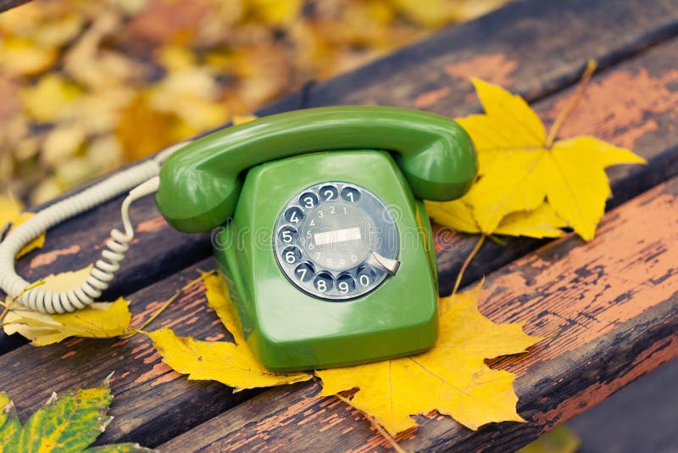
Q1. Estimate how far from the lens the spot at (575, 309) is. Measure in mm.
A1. 791 mm

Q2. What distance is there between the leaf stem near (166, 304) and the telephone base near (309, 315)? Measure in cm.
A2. 13.6 cm

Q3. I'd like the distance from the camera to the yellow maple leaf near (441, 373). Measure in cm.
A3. 73.9 cm

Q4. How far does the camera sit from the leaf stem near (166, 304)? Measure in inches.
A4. 32.3 in

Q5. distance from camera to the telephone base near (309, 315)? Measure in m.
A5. 0.738 m

